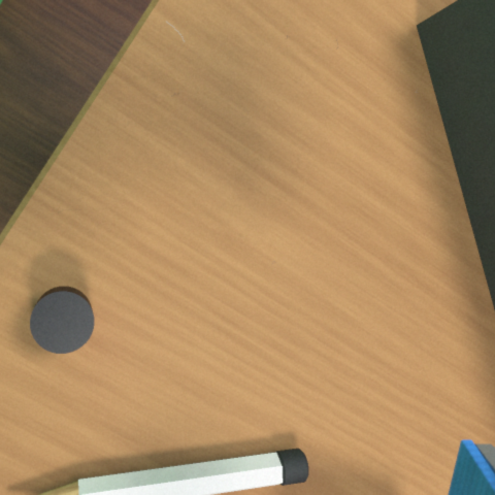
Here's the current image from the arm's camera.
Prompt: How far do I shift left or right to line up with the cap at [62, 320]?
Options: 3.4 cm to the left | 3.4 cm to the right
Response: 3.4 cm to the left

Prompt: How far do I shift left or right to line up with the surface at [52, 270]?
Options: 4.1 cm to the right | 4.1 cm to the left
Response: 4.1 cm to the left

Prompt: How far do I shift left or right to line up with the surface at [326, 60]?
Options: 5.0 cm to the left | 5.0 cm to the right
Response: 5.0 cm to the right

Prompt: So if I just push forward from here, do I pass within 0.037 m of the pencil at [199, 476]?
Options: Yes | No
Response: No

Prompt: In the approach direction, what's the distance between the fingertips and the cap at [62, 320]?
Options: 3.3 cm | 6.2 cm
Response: 6.2 cm

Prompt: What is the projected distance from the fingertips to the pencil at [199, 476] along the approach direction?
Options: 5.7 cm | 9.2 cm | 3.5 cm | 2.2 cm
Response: 5.7 cm

